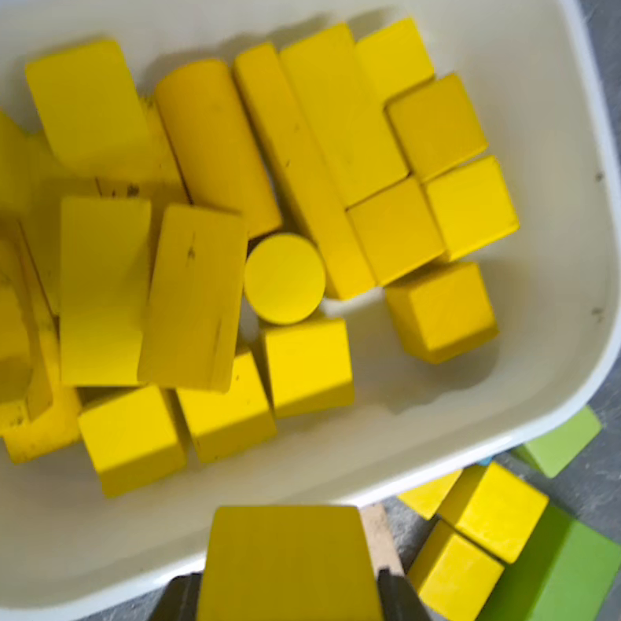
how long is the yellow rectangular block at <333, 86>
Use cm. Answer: 5.7
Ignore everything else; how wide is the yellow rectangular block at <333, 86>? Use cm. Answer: 2.7
